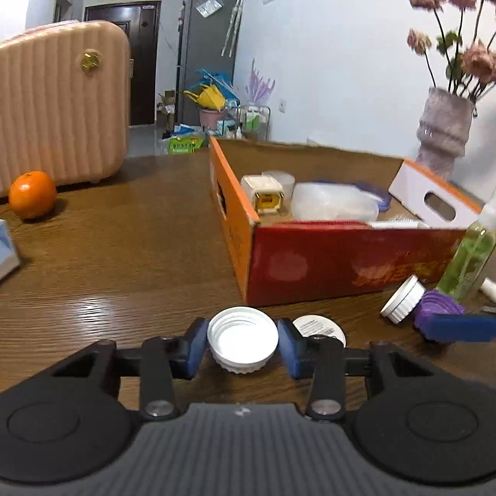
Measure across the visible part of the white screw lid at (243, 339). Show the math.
True size ≈ 3.8 cm
Edge pixels: (234, 306), (253, 372)
Size in pixels = √((253 - 234)² + (372 - 306)²) = 69 px
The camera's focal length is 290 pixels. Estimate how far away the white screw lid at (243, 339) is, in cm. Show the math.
Depth = focal length × true size / size in pixels = 290 × 3.8 / 69 = 16.0 cm
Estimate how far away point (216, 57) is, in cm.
237.9
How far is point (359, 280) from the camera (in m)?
0.22
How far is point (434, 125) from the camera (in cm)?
50.3
